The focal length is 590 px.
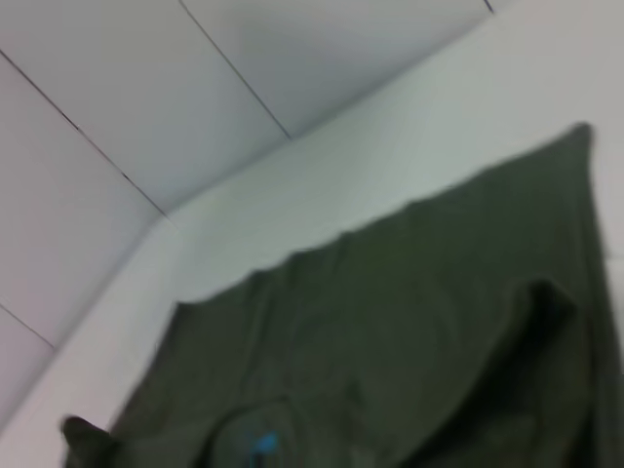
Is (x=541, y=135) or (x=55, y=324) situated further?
(x=55, y=324)

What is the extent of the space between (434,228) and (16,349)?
2.547 feet

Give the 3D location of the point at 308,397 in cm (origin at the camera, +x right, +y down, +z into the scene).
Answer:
(-0.7, 12.6, 46.3)

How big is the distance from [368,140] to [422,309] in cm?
41.0

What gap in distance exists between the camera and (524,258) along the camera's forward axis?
1.377ft

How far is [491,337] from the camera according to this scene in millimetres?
381

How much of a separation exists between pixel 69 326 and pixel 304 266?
620mm

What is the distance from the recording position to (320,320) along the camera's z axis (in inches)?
21.12

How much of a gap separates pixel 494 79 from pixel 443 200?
21.8 cm

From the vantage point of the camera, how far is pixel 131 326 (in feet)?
2.888

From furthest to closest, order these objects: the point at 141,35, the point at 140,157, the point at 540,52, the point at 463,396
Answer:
1. the point at 140,157
2. the point at 141,35
3. the point at 540,52
4. the point at 463,396

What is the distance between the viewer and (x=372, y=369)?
1.429 ft

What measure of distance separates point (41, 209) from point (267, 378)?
753mm

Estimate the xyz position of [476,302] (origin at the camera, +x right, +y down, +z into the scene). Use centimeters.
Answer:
(11.2, 4.7, 41.7)

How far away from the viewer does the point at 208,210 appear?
3.565ft

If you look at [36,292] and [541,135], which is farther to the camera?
[36,292]

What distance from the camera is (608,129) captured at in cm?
47.5

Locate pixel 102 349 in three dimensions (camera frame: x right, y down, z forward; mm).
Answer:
(-321, 169, 889)

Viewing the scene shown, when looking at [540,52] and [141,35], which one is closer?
[540,52]

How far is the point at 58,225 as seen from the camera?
1107 millimetres

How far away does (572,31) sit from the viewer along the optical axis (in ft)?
2.141

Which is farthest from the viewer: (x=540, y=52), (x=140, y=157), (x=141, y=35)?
(x=140, y=157)

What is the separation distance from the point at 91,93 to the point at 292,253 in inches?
25.72
